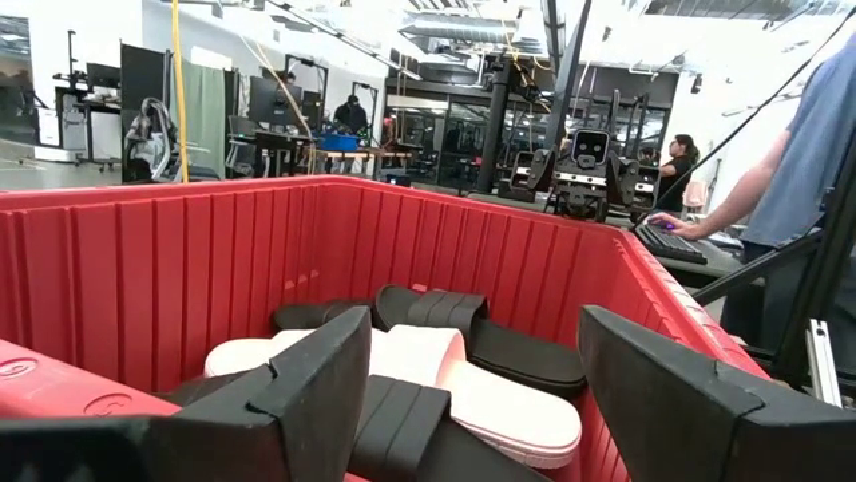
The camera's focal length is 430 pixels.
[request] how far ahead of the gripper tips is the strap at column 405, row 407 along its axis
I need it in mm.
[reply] 180 mm.
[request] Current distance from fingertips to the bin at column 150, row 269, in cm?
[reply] 36.8 cm.
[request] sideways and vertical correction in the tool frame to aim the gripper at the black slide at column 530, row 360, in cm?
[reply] 9.9 cm to the right and 22.9 cm down.
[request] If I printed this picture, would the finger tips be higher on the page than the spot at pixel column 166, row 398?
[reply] Yes.
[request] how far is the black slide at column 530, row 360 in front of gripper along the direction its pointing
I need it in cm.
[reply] 31.2 cm.
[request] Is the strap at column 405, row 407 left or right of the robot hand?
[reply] Left.
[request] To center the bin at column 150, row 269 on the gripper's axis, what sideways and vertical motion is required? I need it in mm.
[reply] 256 mm to the left and 92 mm down.
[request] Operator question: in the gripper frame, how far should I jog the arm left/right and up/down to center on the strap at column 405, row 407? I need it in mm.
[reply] 31 mm to the left and 182 mm down.
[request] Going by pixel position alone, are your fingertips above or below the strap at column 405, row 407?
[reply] Above.
